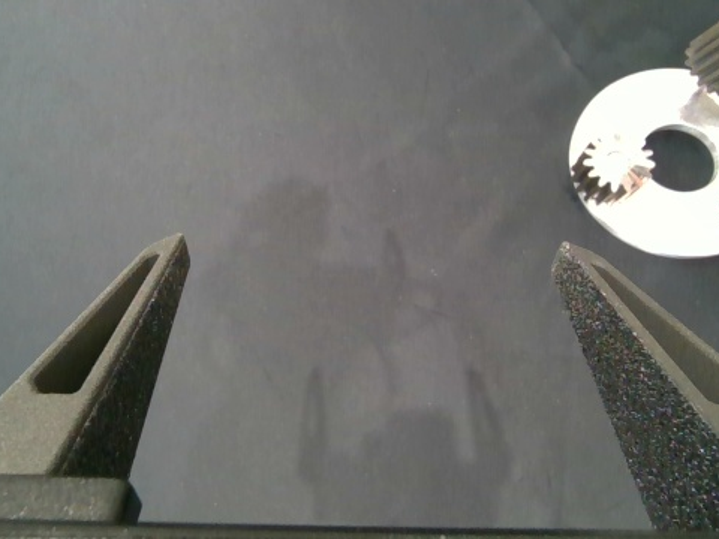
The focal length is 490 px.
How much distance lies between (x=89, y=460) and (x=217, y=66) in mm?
378

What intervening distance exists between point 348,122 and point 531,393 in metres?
0.230

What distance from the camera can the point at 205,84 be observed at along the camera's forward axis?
383 mm

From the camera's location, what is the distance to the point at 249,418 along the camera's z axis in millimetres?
321

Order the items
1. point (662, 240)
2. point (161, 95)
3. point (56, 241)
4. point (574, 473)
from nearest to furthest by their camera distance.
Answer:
point (574, 473)
point (662, 240)
point (56, 241)
point (161, 95)

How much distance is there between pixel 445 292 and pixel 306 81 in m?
0.196

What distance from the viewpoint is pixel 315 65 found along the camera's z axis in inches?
15.03

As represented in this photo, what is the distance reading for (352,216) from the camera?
351 millimetres

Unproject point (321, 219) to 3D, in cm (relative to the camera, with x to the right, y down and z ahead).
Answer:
(-2.8, -3.6, 35.1)

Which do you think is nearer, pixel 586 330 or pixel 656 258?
pixel 586 330

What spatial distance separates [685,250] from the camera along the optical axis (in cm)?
32.6

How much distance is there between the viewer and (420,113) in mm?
367

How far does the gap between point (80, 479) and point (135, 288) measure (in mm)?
48

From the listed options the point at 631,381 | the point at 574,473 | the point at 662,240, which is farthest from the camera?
the point at 662,240

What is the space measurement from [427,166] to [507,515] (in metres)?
0.236

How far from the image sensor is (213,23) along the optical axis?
1.303ft

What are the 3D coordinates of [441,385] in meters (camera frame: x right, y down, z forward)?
(0.053, 0.076, 0.321)

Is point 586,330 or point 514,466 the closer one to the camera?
point 586,330

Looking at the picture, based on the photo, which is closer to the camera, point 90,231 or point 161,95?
point 90,231

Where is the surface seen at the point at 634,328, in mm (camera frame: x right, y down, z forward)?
(52, 11, 96)

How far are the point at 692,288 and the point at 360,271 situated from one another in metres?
0.217

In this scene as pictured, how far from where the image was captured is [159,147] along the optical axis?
372mm

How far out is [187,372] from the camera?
0.330 meters
